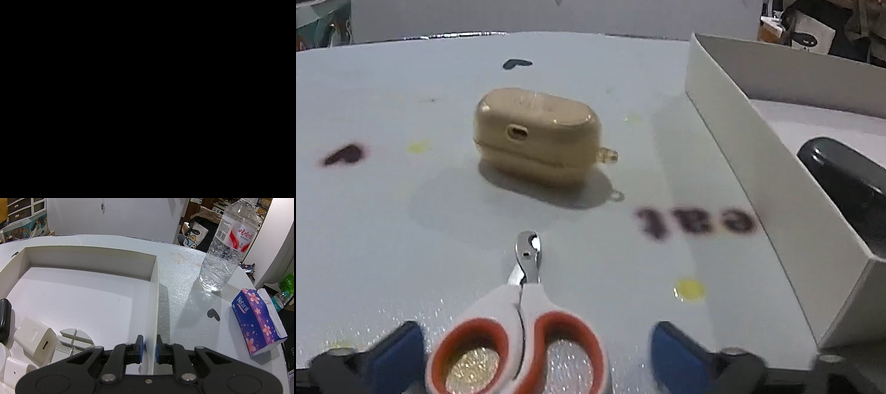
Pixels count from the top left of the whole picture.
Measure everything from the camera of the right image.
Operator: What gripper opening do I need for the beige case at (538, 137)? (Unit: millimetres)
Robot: 50 millimeters
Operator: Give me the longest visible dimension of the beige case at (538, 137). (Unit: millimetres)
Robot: 71 millimeters
